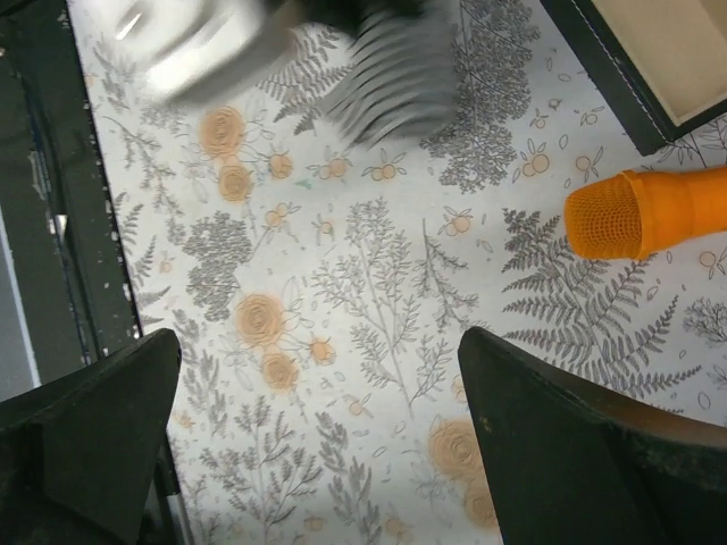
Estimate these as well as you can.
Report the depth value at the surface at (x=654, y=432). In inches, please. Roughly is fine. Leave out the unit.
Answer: 3
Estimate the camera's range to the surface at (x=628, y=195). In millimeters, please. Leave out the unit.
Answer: 266
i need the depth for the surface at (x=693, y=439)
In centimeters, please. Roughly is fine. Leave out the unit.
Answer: 7
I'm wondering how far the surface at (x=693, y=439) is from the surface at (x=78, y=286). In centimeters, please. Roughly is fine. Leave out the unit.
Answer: 45
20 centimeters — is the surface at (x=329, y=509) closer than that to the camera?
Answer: nope
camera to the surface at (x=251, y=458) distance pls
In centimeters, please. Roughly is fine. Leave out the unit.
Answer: 38
